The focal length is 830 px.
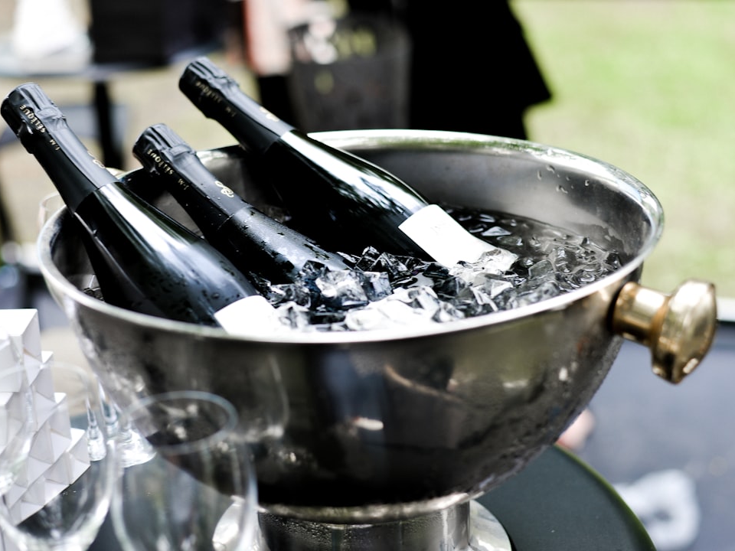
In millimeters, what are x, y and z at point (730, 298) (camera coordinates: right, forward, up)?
(1369, 3144, -85)

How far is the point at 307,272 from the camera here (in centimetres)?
95

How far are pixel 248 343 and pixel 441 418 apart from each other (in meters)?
0.16

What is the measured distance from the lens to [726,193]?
383 cm

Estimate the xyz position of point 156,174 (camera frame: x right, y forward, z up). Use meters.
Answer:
(-0.25, 0.98, 0.12)

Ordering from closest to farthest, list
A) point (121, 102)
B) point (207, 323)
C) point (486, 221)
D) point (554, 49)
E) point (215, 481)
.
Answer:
1. point (215, 481)
2. point (207, 323)
3. point (486, 221)
4. point (121, 102)
5. point (554, 49)

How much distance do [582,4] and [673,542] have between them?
12.5 feet

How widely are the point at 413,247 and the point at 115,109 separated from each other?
6.60ft

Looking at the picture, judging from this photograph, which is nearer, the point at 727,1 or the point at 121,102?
the point at 121,102

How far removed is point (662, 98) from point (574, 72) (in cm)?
49

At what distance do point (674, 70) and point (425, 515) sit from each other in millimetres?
4378

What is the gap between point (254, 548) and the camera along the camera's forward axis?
871 millimetres

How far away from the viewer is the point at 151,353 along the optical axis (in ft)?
2.09

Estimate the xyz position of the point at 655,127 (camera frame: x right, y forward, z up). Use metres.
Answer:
(1.49, 4.31, 0.77)

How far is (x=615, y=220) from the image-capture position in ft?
2.94

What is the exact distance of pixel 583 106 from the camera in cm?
444

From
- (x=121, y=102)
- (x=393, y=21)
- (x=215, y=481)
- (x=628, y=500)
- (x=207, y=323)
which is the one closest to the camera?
(x=215, y=481)

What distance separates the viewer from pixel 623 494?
2.11 meters

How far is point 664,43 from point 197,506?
483 centimetres

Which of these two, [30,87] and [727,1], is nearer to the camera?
[30,87]

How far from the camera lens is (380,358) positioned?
600 mm

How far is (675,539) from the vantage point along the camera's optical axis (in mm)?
1987

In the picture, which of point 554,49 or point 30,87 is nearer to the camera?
point 30,87
